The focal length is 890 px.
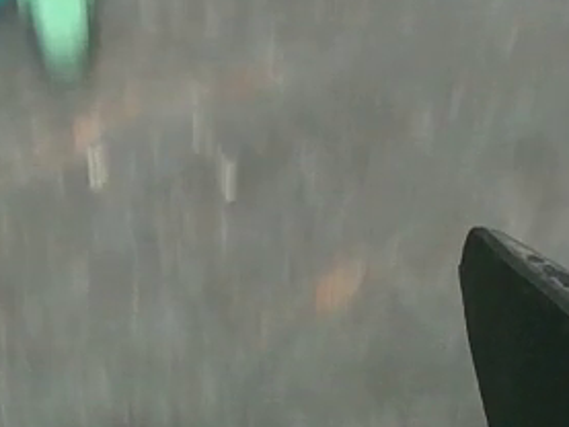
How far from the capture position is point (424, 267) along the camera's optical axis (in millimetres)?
299

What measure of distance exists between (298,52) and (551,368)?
26.1cm

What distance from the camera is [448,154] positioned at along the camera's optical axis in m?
0.33

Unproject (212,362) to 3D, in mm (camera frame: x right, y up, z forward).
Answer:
(-23, -45, 276)

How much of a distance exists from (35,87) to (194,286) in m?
0.12

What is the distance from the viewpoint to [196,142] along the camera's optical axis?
1.086 feet

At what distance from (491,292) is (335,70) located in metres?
0.23

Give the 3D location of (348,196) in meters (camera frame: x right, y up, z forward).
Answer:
(0.022, 0.007, 0.317)

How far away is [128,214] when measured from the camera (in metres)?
0.31

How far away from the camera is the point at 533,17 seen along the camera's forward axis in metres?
0.38

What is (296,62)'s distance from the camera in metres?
0.36

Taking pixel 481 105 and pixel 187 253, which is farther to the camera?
pixel 481 105

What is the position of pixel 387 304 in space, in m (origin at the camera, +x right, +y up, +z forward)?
(0.032, -0.029, 0.290)

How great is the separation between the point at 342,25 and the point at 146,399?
0.18m

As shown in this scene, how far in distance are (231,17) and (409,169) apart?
0.354ft

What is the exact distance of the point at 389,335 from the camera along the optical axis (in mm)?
283

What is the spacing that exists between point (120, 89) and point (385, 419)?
0.17 meters

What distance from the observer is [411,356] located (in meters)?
0.28

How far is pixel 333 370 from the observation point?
0.28 meters
